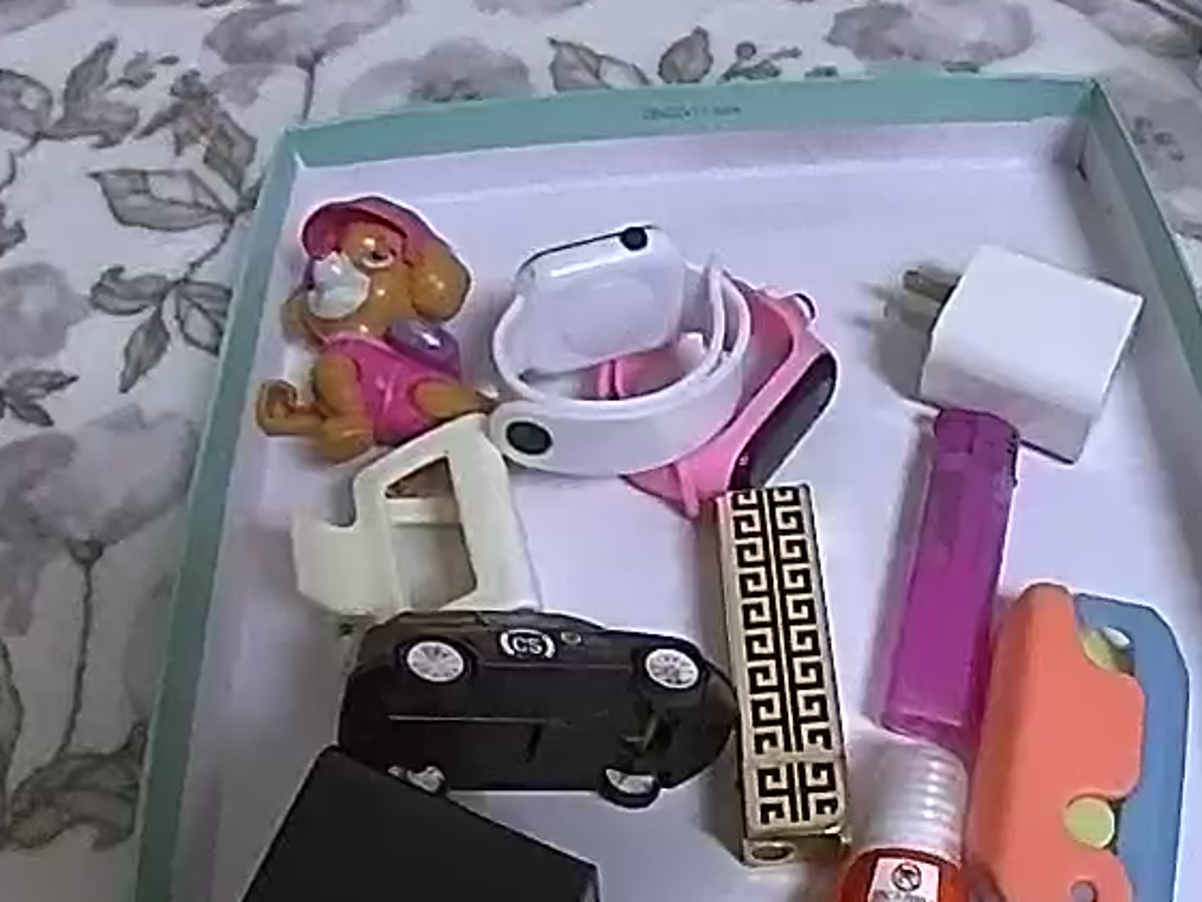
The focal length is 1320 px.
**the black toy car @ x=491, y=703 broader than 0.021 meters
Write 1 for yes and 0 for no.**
1

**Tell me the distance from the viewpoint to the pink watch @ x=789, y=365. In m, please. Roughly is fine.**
0.29 meters

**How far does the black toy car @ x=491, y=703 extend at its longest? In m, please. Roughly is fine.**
0.07 meters

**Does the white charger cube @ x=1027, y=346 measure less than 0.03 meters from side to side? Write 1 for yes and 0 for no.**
0

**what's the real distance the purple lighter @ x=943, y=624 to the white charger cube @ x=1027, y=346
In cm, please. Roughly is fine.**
7 centimeters

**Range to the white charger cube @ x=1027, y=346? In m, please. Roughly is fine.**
0.28 meters

